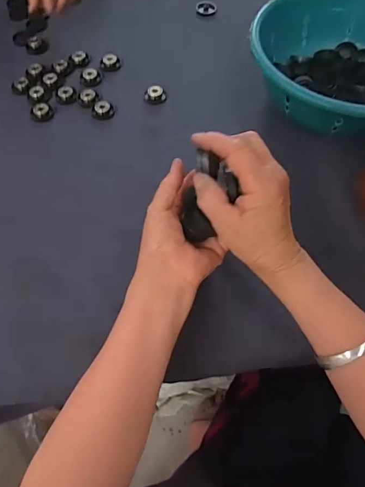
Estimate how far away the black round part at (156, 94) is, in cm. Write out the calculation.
Opposite edges: (144, 95), (166, 95)
Real size ≈ 3.3 cm
Size in the image = 166 − 144 = 22 px
Focal length ≈ 380 px
Distance from the camera = focal length × real size / size in the image = 380 × 3.3 / 22 = 57.0 cm
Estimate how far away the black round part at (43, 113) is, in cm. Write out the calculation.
Opposite edges: (30, 112), (54, 112)
Real size ≈ 3.4 cm
Size in the image = 54 − 30 = 24 px
Distance from the camera = focal length × real size / size in the image = 380 × 3.4 / 24 = 53.8 cm
